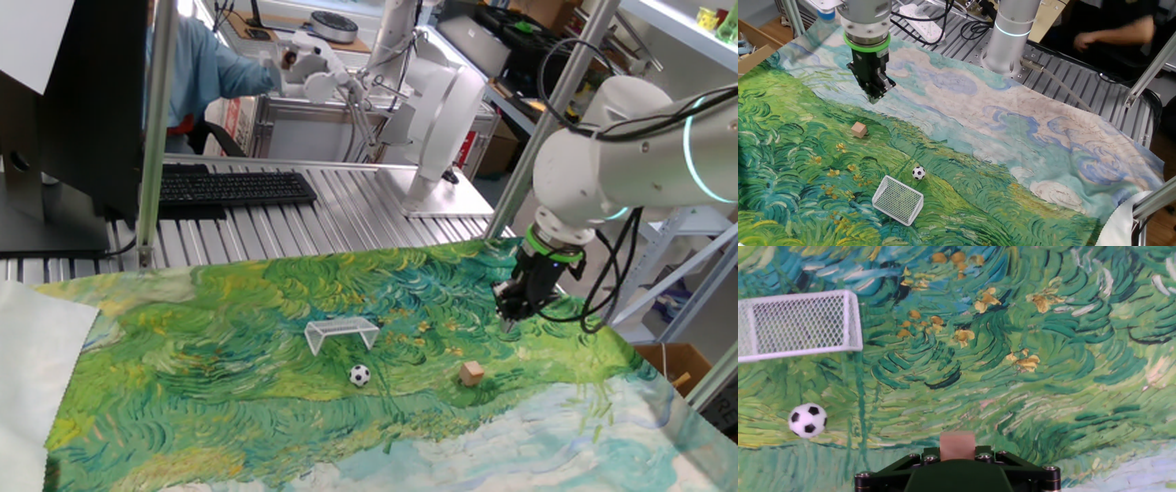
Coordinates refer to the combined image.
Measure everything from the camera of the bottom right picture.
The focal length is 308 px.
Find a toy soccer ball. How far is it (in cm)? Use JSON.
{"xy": [806, 419], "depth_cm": 30.3}
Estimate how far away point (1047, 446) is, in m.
0.347
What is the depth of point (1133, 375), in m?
0.352
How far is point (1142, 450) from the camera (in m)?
0.353
